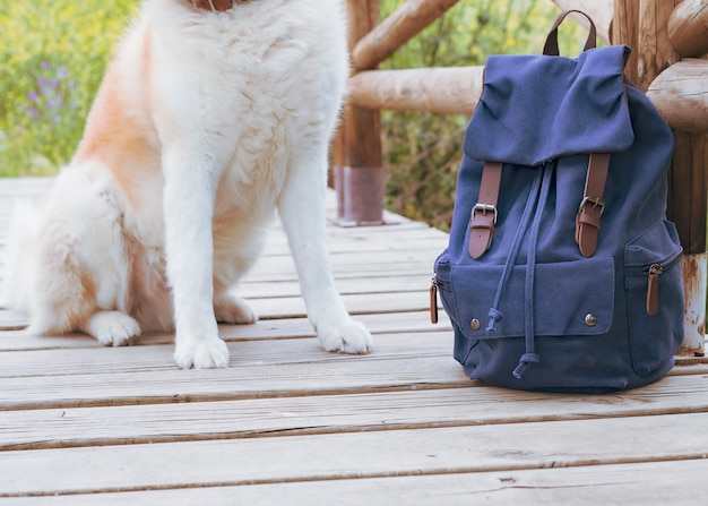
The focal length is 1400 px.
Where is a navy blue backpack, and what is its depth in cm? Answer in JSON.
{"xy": [563, 230], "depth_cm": 165.4}
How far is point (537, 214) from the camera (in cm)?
167.7
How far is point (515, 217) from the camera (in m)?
1.701
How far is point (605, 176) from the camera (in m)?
1.660
